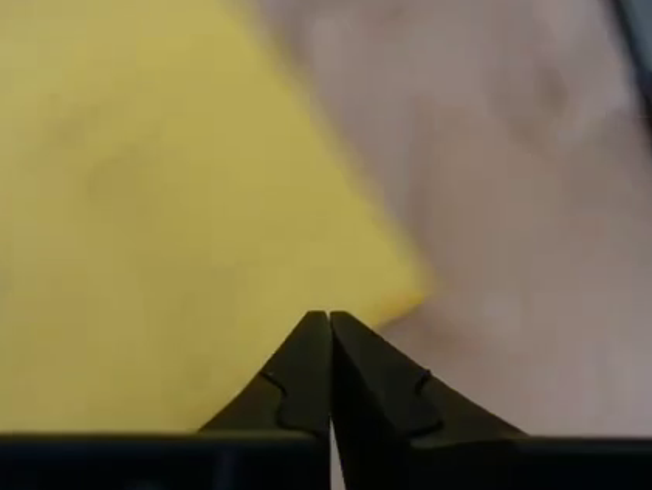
How far is the point at (595, 396) from where the picture was taken?
0.191 m
Judging from the image, how far is the point at (305, 113) from the point at (590, 79)?
0.200 m
Which one is more distant from the lens: the point at (511, 267) or the point at (313, 363)?
The point at (511, 267)
For the point at (305, 113) and the point at (462, 158), which is farther from the camera?
The point at (462, 158)
Tell me the distance from the camera to the point at (457, 72).
0.250 m
Quick one: depth of the point at (590, 79)?
0.301 m
Please compute the straight-line distance between the point at (462, 158) and the point at (511, 267).
0.051 m
